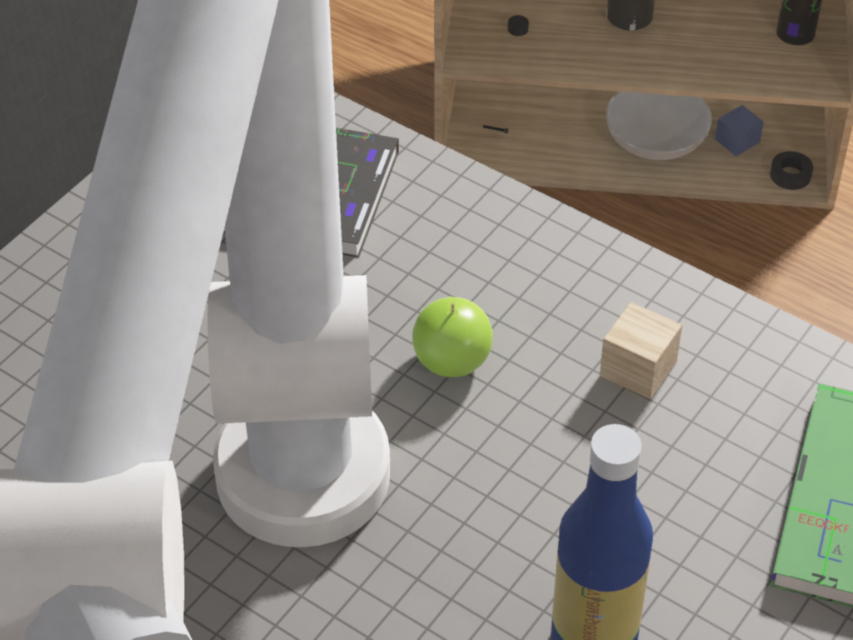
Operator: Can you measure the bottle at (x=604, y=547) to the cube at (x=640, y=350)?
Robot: Around 0.28 metres.
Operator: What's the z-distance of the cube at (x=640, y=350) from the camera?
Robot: 1.43 metres.
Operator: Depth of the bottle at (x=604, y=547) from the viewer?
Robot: 1.18 metres.
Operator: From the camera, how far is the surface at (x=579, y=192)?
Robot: Roughly 2.60 metres.
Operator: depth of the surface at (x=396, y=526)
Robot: Somewhere near 1.38 metres.
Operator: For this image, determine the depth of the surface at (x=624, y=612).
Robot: Somewhere near 1.23 metres.
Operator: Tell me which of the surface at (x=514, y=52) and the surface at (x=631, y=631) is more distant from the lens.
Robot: I think the surface at (x=514, y=52).
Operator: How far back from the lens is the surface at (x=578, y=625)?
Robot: 1.24 metres from the camera.
